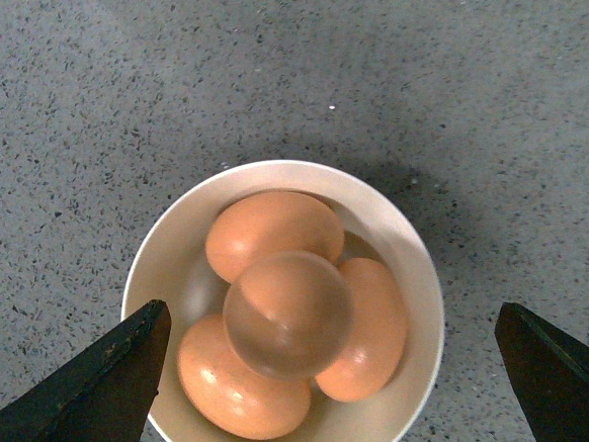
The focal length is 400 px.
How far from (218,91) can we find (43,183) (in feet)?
0.327

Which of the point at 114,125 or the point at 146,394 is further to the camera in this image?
the point at 114,125

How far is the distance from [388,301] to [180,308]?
0.287ft

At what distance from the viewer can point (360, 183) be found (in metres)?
0.155

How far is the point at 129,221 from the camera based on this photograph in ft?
0.647

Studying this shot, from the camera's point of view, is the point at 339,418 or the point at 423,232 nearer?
the point at 339,418

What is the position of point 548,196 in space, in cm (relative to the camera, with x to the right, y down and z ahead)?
(13.1, -1.3, 20.7)

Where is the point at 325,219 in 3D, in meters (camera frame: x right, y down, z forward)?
(0.012, 0.000, 0.163)

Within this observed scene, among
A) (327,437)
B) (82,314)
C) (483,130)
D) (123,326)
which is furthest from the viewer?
(483,130)

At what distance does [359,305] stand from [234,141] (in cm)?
10.6

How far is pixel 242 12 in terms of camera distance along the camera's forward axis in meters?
0.222

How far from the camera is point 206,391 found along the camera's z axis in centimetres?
14.6

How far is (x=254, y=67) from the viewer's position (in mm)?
215

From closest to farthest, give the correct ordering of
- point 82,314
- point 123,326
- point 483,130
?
1. point 123,326
2. point 82,314
3. point 483,130

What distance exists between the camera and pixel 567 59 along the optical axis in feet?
0.735

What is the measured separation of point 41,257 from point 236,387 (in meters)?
0.120

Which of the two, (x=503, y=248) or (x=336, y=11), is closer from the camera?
(x=503, y=248)

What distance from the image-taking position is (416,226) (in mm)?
201

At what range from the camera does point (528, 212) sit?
20.5 cm

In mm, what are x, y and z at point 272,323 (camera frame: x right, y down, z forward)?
(-6, 29, 113)

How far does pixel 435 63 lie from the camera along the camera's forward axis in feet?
0.722

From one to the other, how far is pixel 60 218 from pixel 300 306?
0.146m

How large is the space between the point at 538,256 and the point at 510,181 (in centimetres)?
4.0
